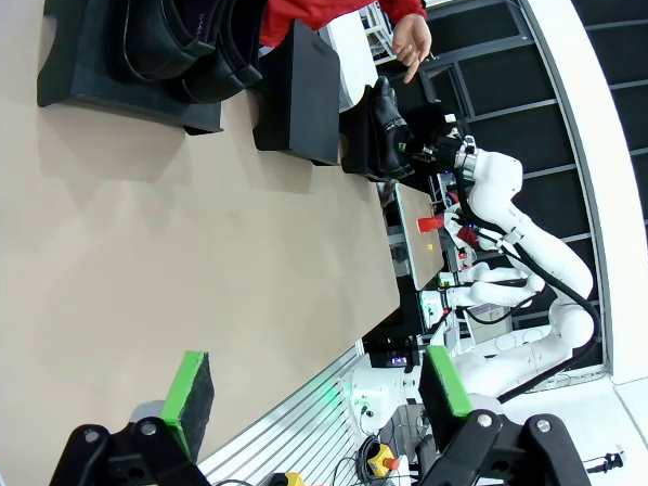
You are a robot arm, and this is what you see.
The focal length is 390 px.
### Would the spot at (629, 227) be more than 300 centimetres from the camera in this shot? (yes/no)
yes

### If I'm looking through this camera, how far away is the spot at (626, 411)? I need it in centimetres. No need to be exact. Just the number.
330

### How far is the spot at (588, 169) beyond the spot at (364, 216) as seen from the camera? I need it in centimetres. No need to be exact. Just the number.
270

